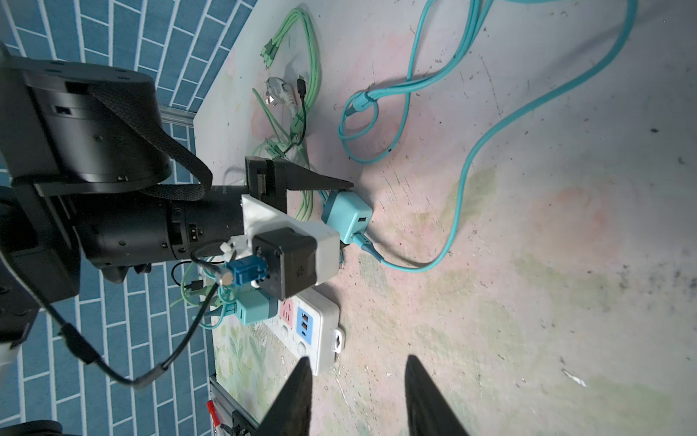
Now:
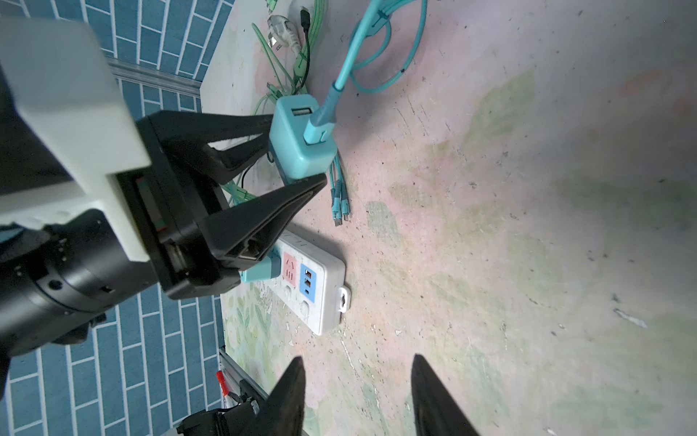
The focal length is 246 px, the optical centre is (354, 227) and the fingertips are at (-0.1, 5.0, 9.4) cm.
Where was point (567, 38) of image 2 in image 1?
[518, 150]
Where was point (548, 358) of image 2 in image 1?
[514, 406]
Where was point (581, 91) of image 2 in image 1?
[530, 192]
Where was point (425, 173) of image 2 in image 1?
[410, 236]
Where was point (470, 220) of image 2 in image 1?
[448, 282]
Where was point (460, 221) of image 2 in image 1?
[440, 282]
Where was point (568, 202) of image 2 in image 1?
[524, 279]
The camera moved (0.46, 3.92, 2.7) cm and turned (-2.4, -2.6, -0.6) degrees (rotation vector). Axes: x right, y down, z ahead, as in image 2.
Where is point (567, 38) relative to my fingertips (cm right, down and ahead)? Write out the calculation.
Match in image 1: (518, 150)
Lens distortion: small
Without the rotation = (518, 150) rotated by (2.4, 2.6, 0.6) degrees = (538, 138)
Parallax in y = 138 - 38 = 100 px
Pixels from centre = 138 - 227 = -89 px
Depth = (focal length * move down - pixels from centre * move ahead) / parallax = (246 * 3.92 - (-89) * 2.7) / 100 = (964.32 - (-240.3)) / 100 = 1204.62 / 100 = 12.0 cm
Right of the camera: about 10.4 cm
Down from the camera: about -8.7 cm
Offset = (right, down, depth) - fingertips = (10.4, -8.7, 12.0) - (-0.1, 5.0, 9.4) = (10.5, -13.7, 2.6) cm
Is that point where the fingertips would close? no
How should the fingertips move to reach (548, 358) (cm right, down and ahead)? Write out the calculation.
Match in image 1: (514, 406)
Lens distortion: small, but non-square pixels can throw off triangulation
Depth by eye: about 14.3 cm
Right of the camera: about 11.3 cm
Down from the camera: about 7.1 cm
Offset = (right, down, depth) - fingertips = (11.3, 7.1, 14.3) - (-0.1, 5.0, 9.4) = (11.4, 2.1, 4.9) cm
Is that point where the fingertips would close? no
